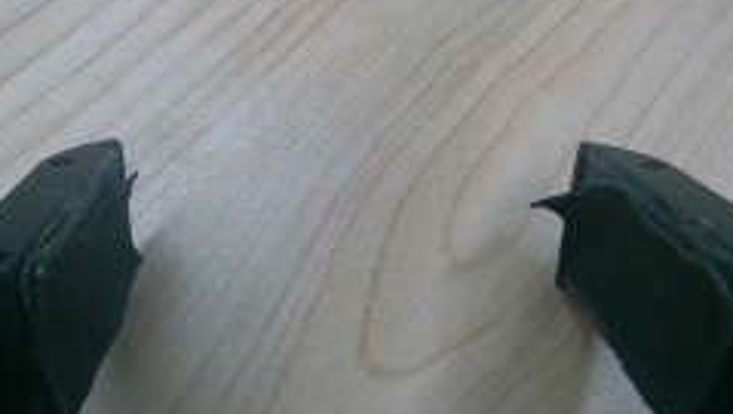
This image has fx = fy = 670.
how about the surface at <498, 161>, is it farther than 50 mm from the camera yep
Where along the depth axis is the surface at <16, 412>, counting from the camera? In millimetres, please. ~63 mm
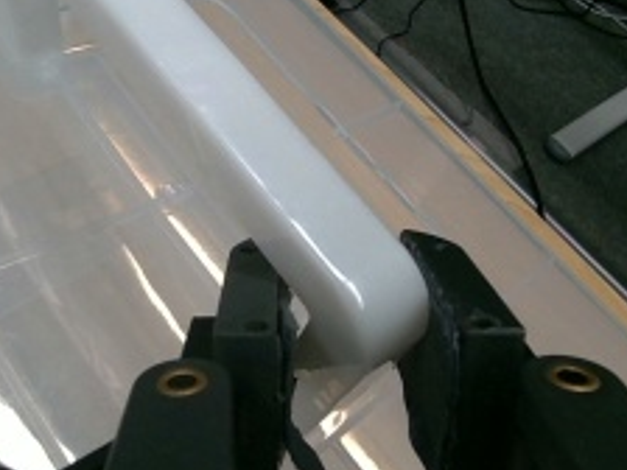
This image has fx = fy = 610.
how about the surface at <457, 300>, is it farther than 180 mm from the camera nope
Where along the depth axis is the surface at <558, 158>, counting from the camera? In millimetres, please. ~1368 mm
